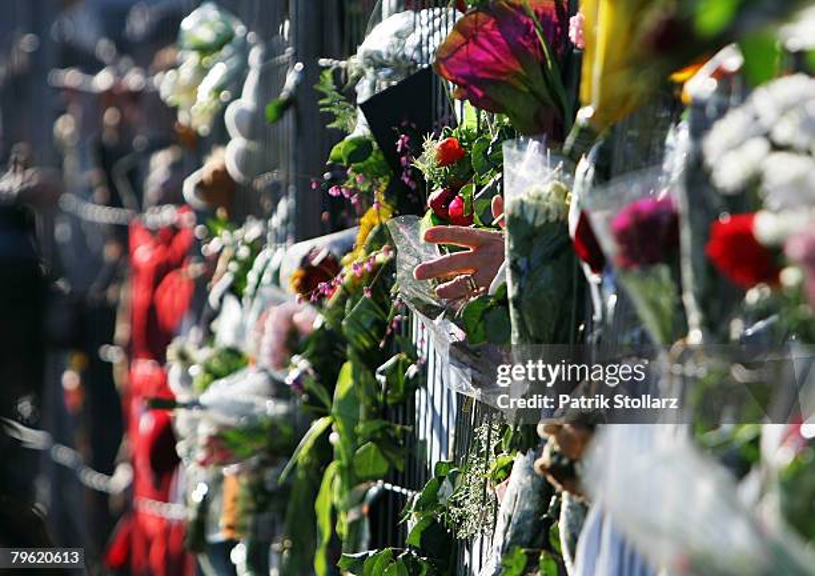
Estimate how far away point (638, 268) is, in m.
4.215
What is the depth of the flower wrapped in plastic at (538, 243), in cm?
570.3
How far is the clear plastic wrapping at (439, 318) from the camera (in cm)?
664.1
